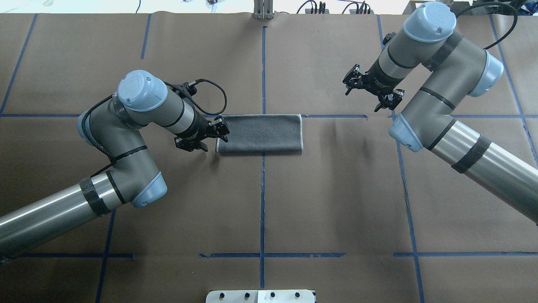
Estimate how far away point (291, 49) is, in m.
0.984
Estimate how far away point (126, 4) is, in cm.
119.5
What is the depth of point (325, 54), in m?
0.980
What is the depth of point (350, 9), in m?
1.155
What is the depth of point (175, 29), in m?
1.017
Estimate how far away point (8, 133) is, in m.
0.863
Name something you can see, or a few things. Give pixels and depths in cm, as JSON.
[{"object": "aluminium frame post", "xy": [263, 9], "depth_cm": 99.0}, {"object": "white base mounting plate", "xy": [236, 296], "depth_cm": 70.6}]
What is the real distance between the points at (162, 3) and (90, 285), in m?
1.035
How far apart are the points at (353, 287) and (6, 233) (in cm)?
71.8
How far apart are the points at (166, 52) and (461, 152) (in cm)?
88.5
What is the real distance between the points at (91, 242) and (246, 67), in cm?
67.0
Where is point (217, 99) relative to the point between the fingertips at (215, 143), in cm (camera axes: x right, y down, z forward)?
-1.2, -13.9, 8.5
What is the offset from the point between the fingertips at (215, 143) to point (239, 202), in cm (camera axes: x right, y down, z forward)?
7.0, 16.2, -2.9
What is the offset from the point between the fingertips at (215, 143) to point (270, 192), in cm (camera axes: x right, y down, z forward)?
15.5, 13.6, -1.7
